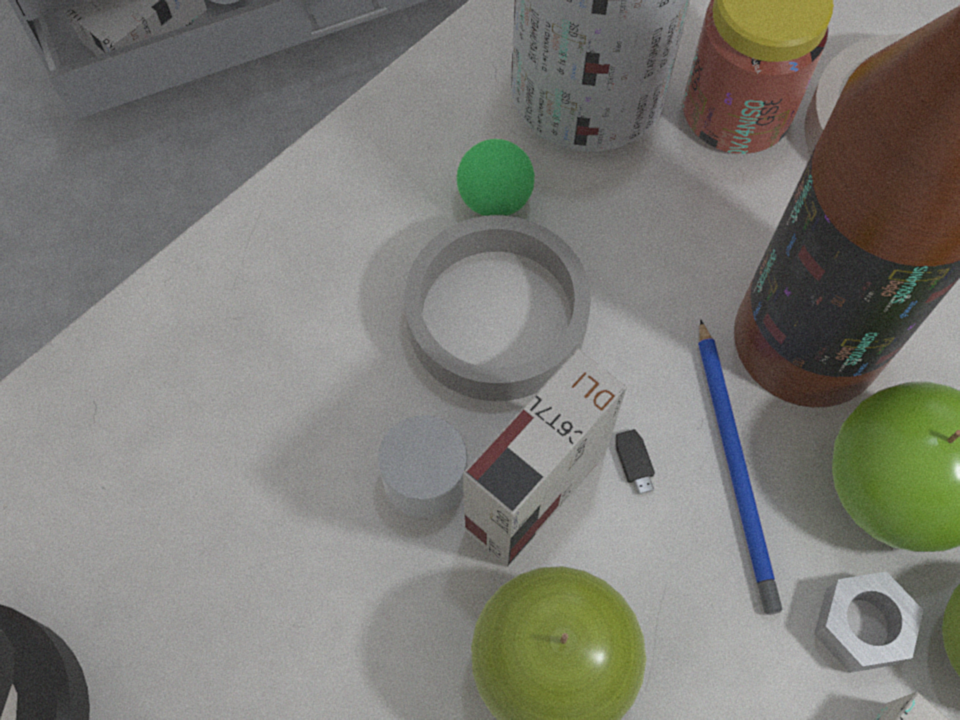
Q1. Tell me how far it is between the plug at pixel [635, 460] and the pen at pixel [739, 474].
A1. About 1.9 inches apart.

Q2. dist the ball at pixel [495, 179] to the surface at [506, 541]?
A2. They're about 7.3 inches apart.

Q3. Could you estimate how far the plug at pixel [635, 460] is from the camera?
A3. Roughly 22.0 inches from the viewpoint.

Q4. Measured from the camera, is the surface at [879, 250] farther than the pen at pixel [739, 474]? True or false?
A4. False

